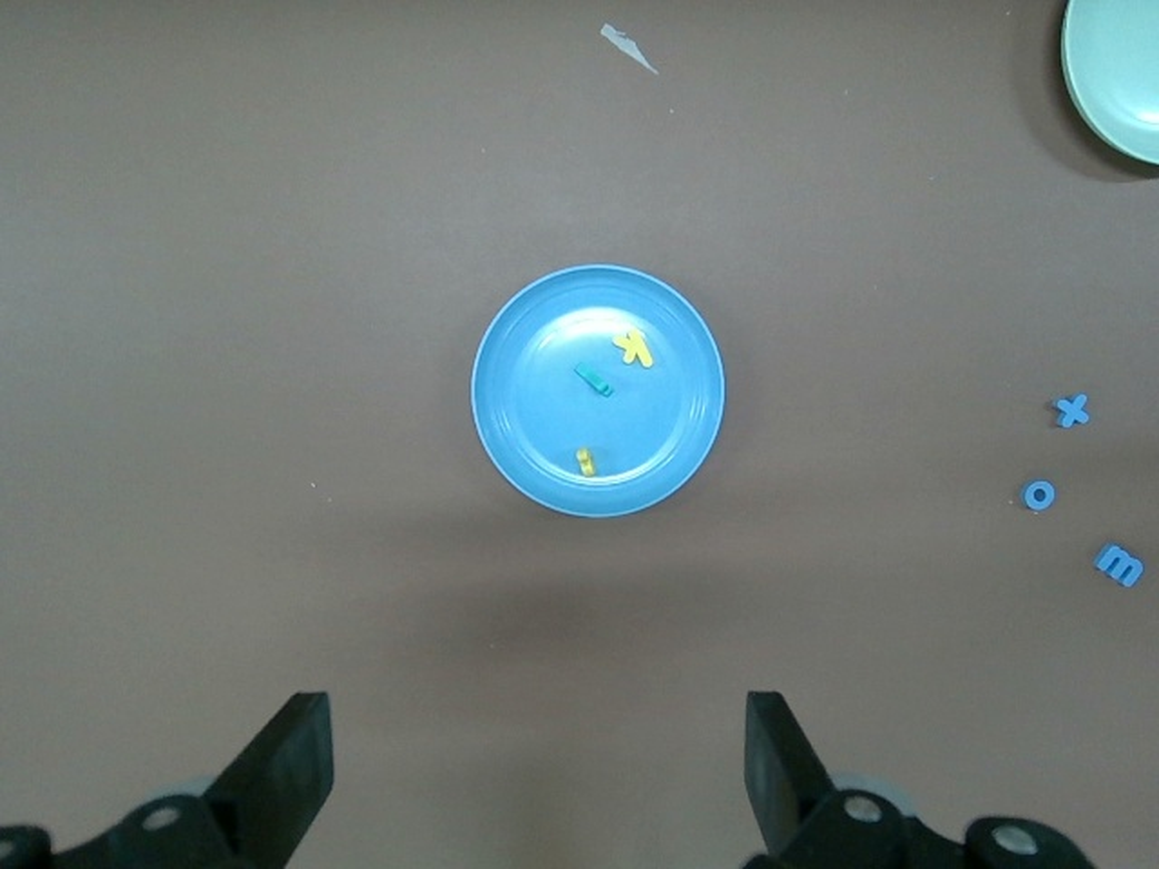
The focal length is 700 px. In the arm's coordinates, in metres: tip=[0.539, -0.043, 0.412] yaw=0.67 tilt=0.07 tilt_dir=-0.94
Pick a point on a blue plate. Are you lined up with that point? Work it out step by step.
Blue plate: at (593, 433)
Spot straight below the gripper: (573, 438)
Offset right in the picture ~ 0.015 m
Offset up in the picture ~ 0.003 m
Picture right, in the arm's axes = (cos(yaw), sin(yaw)) = (cos(0.67), sin(0.67)) = (0.784, 0.621)
Picture up, in the arm's axes = (-sin(yaw), cos(yaw)) = (-0.621, 0.784)
Move = offset right * picture right + offset up * picture up = 0.015 * (0.784, 0.621) + 0.003 * (-0.621, 0.784) = (0.010, 0.012) m
New position = tip + move = (0.539, -0.043) + (0.010, 0.012) = (0.549, -0.031) m
Length of the move = sqrt(0.010**2 + 0.012**2) = 0.016 m
Lined up (within 0.02 m)? 0.016 < 0.02, so yes
